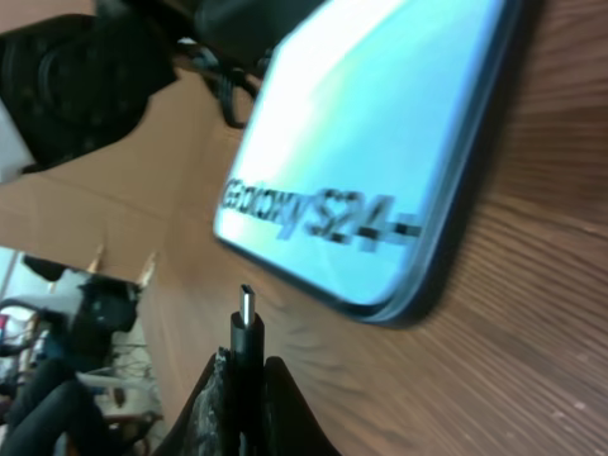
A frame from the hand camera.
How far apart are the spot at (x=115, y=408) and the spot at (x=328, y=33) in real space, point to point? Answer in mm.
2892 mm.
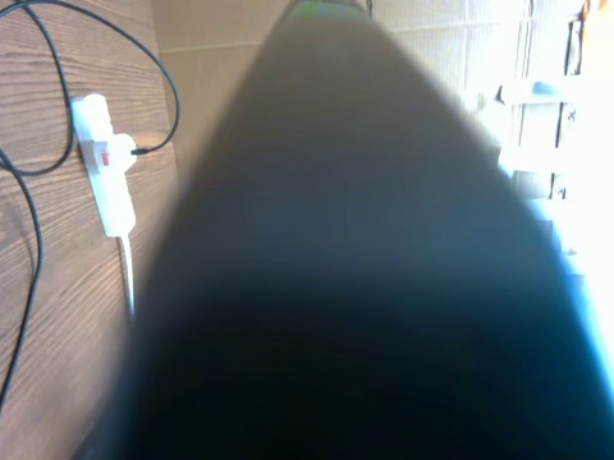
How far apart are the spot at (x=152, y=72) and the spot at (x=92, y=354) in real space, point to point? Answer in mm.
555 mm.
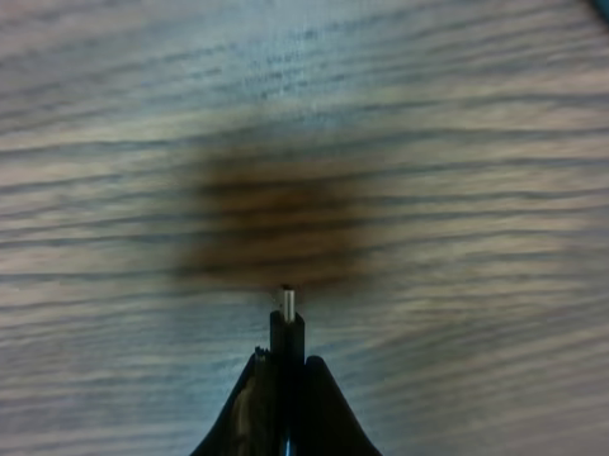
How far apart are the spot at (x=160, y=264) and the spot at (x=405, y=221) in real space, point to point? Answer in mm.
71 mm.
